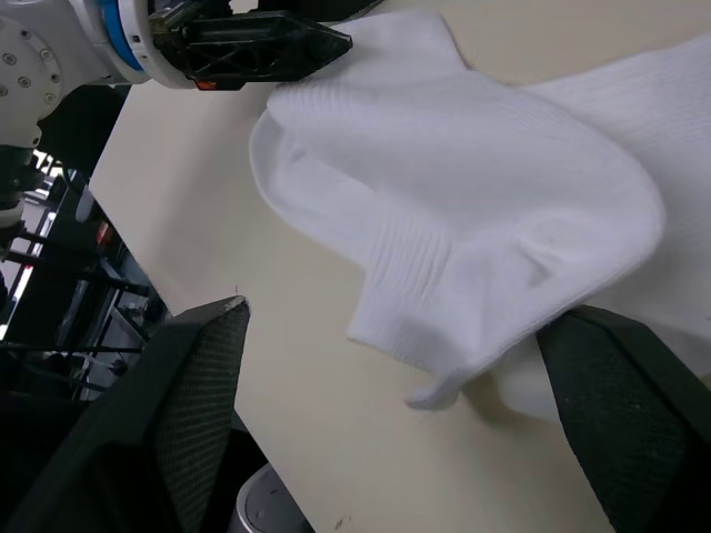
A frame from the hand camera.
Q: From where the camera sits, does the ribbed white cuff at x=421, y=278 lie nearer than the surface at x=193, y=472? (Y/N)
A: N
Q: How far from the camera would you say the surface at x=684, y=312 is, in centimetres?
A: 8.6 centimetres
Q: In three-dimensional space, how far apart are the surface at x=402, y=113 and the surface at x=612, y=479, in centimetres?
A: 12.7 centimetres
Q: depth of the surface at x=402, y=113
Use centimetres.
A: 15.7 centimetres
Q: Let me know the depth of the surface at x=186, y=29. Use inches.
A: 8.1 inches
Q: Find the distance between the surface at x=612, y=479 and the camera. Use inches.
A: 2.8 inches
